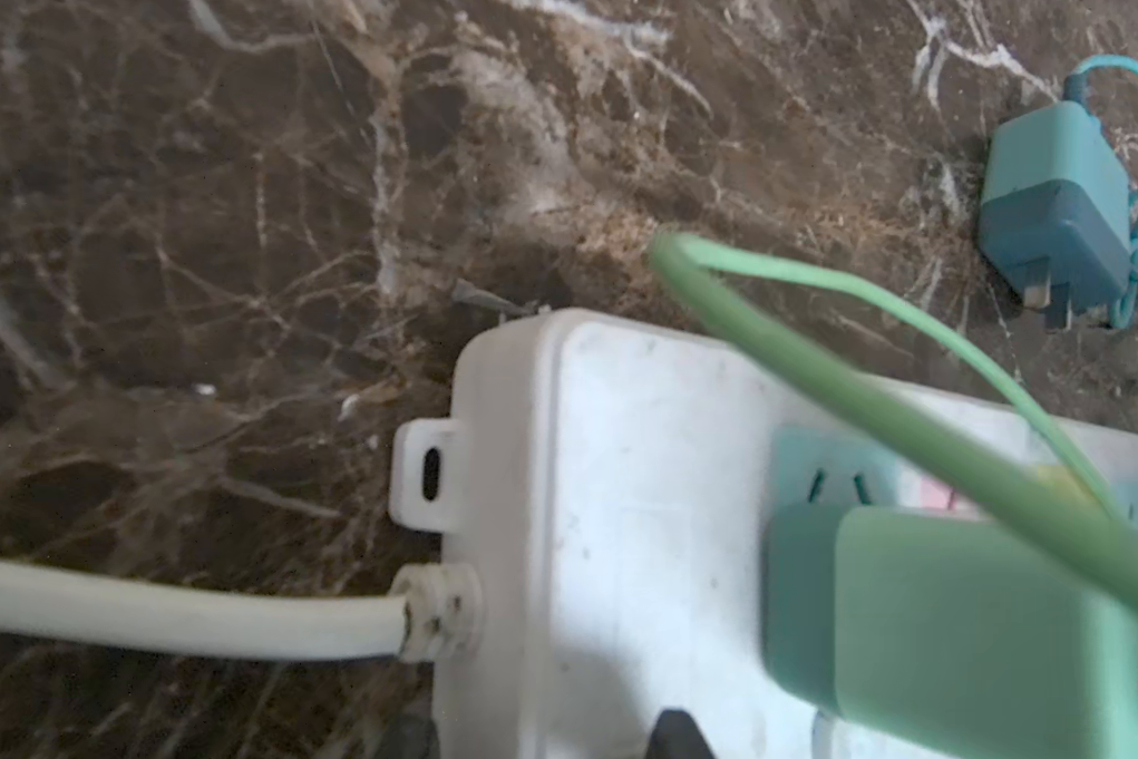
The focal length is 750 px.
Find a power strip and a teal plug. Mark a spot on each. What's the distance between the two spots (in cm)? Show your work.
Power strip: at (610, 464), depth: about 10.1 cm
Teal plug: at (1056, 176), depth: about 21.2 cm
Offset in the image plane: about 14.8 cm
Depth offset = 21.2 - 10.1 = 11.1 cm
Straight-line distance = sqrt(offset in the image plane^2 + depth offset^2) = sqrt(14.8^2 + 11.1^2) = 18.5 cm
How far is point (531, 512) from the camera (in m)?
0.096
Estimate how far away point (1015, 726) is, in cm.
8.1
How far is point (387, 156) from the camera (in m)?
0.123
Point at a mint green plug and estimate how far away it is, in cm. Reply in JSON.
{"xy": [930, 631], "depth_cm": 9.0}
